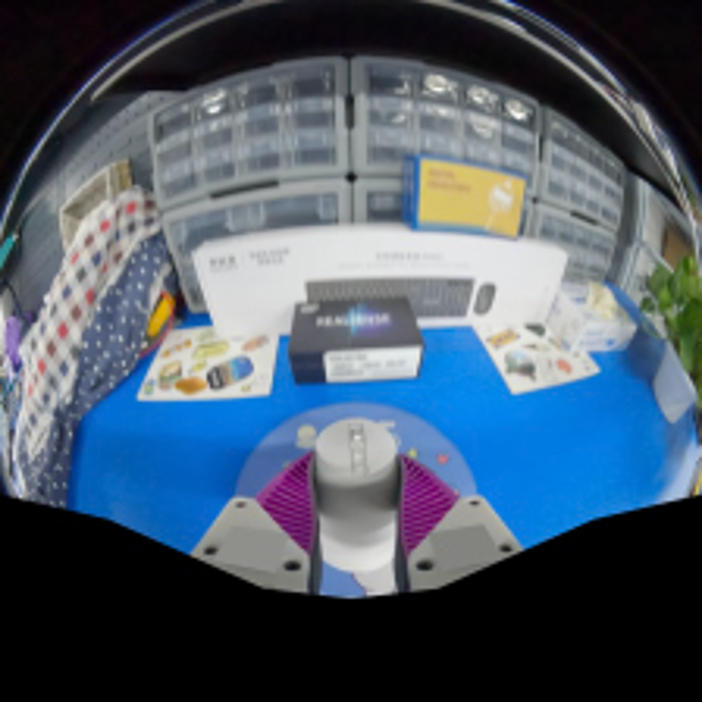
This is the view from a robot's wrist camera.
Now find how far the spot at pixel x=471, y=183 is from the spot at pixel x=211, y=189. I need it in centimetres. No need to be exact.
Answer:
Roughly 33 centimetres.
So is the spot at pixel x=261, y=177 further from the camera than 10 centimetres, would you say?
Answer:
Yep.
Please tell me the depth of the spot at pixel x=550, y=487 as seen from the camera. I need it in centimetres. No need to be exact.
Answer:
Roughly 19 centimetres.
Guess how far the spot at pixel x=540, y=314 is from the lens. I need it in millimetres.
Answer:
Roughly 373 millimetres.
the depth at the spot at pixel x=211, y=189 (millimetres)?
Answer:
Roughly 287 millimetres.
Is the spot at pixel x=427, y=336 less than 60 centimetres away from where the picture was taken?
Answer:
Yep.
